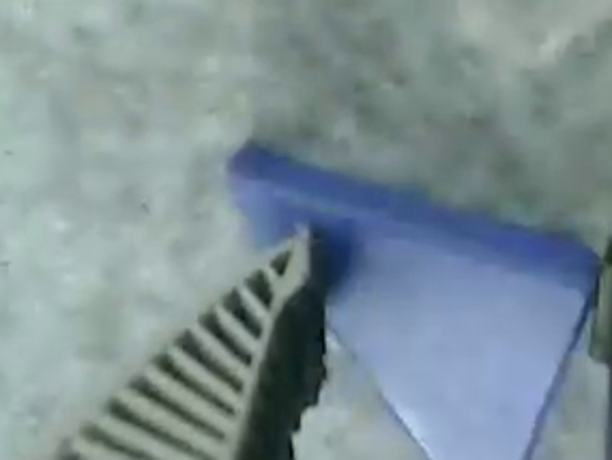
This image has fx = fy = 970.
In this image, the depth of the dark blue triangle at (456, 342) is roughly 114 millimetres.
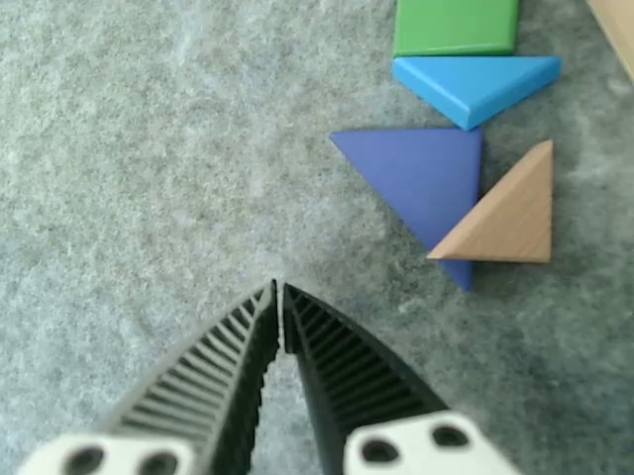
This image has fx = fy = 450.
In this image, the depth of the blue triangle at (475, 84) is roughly 120 millimetres.
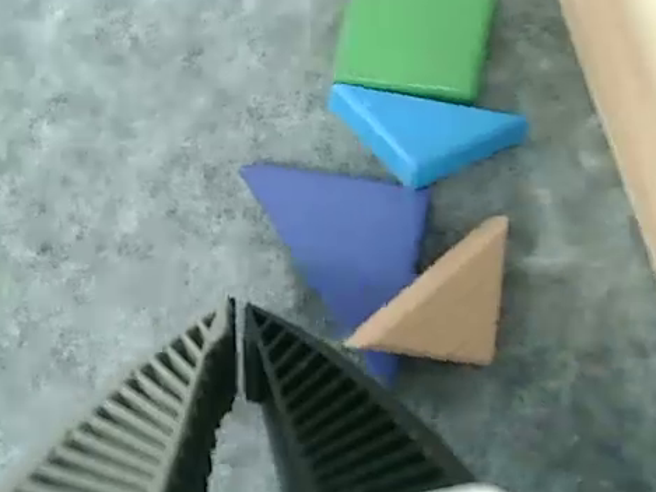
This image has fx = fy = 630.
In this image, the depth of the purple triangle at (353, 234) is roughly 139 millimetres.
